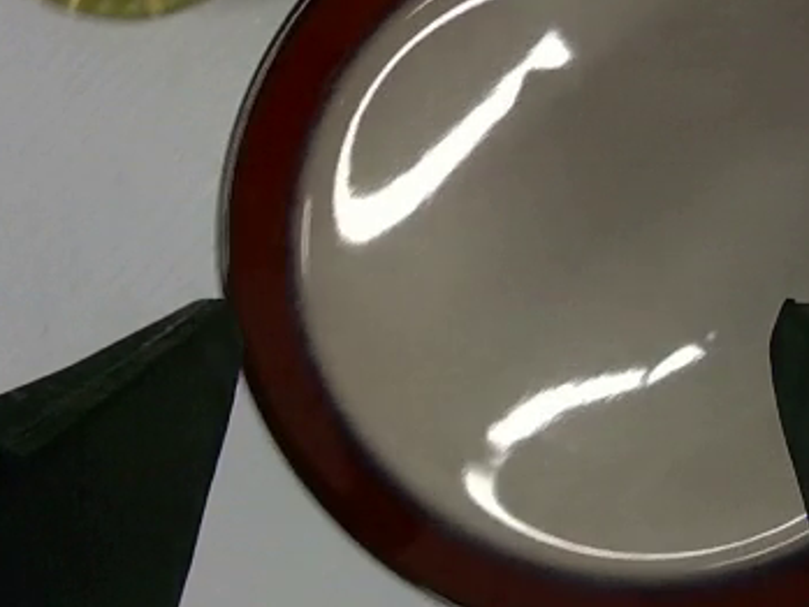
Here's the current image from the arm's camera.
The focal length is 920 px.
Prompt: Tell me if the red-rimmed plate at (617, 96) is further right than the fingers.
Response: yes

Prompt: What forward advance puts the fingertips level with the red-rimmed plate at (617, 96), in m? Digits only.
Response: 0.083

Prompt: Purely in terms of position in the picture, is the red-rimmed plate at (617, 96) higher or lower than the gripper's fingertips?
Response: higher

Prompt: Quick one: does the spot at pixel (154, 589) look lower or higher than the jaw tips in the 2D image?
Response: lower

